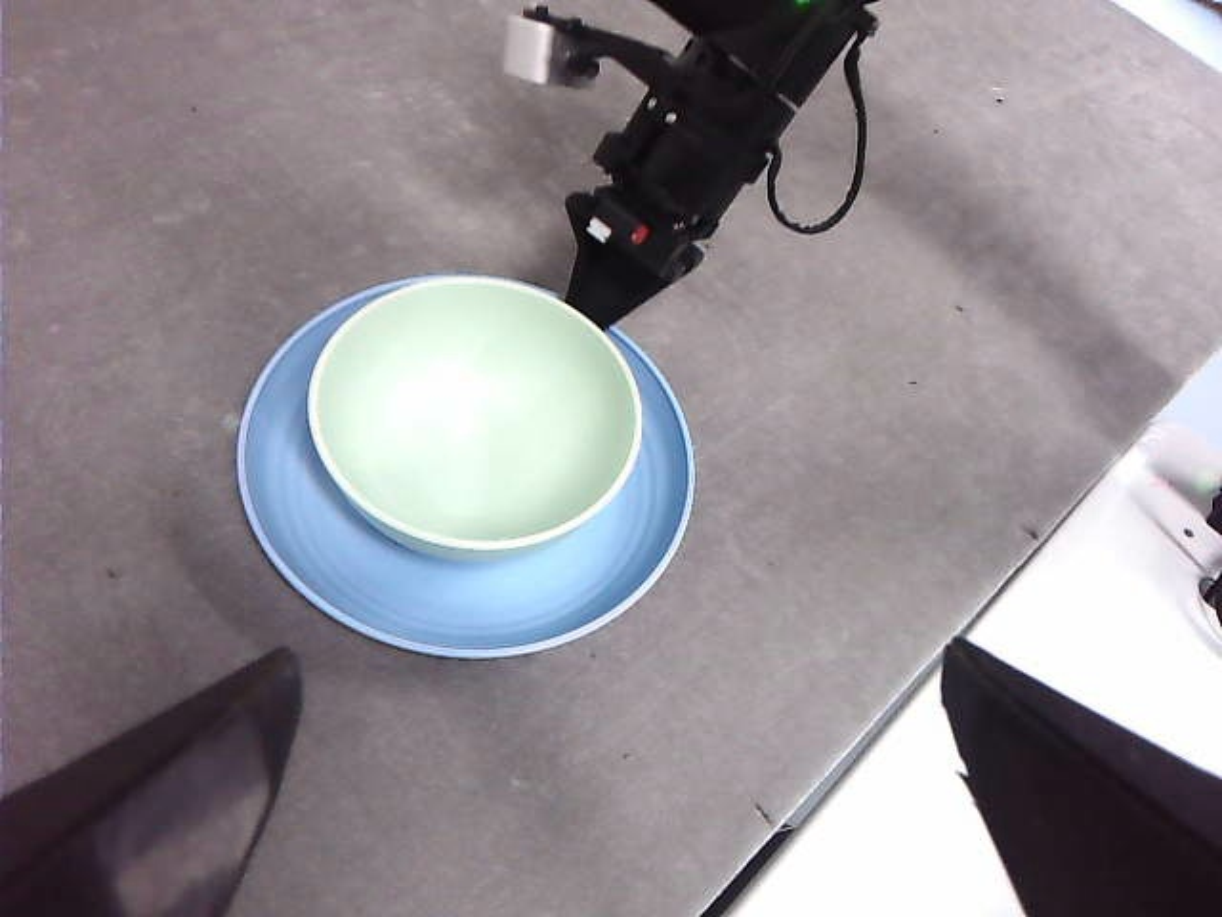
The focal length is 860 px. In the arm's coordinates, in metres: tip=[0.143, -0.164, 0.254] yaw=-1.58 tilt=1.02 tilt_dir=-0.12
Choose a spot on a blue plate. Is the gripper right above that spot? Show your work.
Blue plate: pixel (480, 602)
Spot straight below the gripper: below the picture
Gap right in the picture ≈ -0.025 m
Gap up in the picture ≈ 0.125 m
Picture right, in the arm's axes = (cos(yaw), sin(yaw)) = (cos(-1.58), sin(-1.58)) = (-0.009, -1.000)
Picture up, in the arm's axes = (-sin(yaw), cos(yaw)) = (1.000, -0.009)
Move = gap right × picture right + gap up × picture up = -0.025 × (-0.009, -1.000) + 0.125 × (1.000, -0.009) = (0.125, 0.024) m
Goal = tip + move = (0.143, -0.164) + (0.125, 0.024) = (0.268, -0.140) m
Length of the move = √(0.125² + 0.024²) = 0.127 m
Lined up (within 0.02 m)? 0.127 ≥ 0.02, so no
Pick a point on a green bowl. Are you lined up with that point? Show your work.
Green bowl: pixel (474, 409)
Spot straight below the gripper: below the picture
Gap right in the picture ≈ -0.038 m
Gap up in the picture ≈ 0.224 m
Picture right, in the arm's axes = (cos(yaw), sin(yaw)) = (cos(-1.58), sin(-1.58)) = (-0.009, -1.000)
Picture up, in the arm's axes = (-sin(yaw), cos(yaw)) = (1.000, -0.009)
Move = gap right × picture right + gap up × picture up = -0.038 × (-0.009, -1.000) + 0.224 × (1.000, -0.009) = (0.224, 0.036) m
Goal = tip + move = (0.143, -0.164) + (0.224, 0.036) = (0.367, -0.128) m
Length of the move = √(0.224² + 0.036²) = 0.227 m
Lined up (within 0.02 m)? 0.227 ≥ 0.02, so no
